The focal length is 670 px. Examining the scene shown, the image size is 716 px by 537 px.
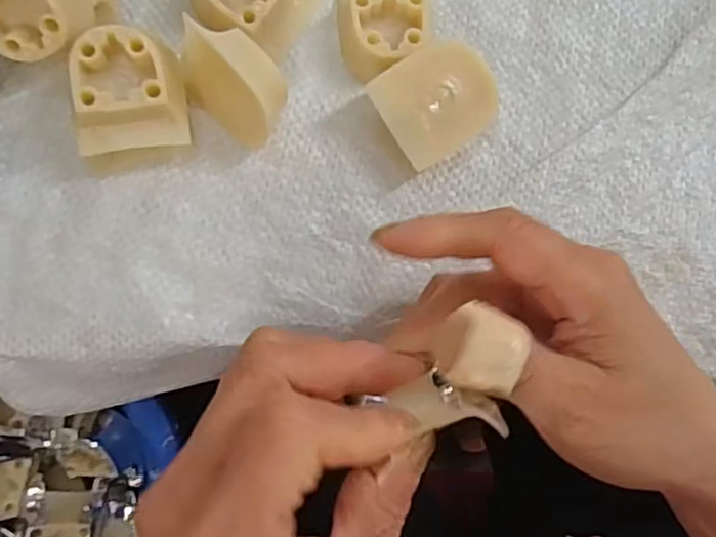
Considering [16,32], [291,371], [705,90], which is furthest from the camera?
[705,90]

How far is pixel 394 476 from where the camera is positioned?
187 millimetres

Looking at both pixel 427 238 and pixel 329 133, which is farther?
pixel 329 133

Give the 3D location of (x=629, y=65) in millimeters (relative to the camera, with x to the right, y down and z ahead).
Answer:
(118, -88, 280)

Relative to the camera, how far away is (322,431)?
16.1 centimetres

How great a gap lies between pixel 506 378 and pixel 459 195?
0.106 metres

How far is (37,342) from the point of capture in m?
0.262

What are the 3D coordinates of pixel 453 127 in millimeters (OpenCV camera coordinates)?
(38, -55, 258)

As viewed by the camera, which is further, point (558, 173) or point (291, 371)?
point (558, 173)

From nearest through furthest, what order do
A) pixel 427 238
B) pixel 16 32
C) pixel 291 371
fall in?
pixel 291 371
pixel 427 238
pixel 16 32

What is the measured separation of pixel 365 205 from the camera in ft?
0.882

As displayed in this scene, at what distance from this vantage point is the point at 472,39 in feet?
0.916

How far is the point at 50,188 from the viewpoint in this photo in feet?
0.870

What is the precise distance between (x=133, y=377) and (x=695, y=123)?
0.257 meters

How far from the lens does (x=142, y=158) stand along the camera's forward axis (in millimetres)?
267

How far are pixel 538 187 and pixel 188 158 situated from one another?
13.9 centimetres

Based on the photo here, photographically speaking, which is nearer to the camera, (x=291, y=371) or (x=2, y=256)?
(x=291, y=371)

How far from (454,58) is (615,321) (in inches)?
4.84

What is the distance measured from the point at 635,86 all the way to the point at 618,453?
16.2 cm

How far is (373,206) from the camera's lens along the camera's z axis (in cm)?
26.9

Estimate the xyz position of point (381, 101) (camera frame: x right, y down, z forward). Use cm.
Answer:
(0.9, -6.3, 25.3)

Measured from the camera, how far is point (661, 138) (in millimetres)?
277

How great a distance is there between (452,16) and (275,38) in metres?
0.074
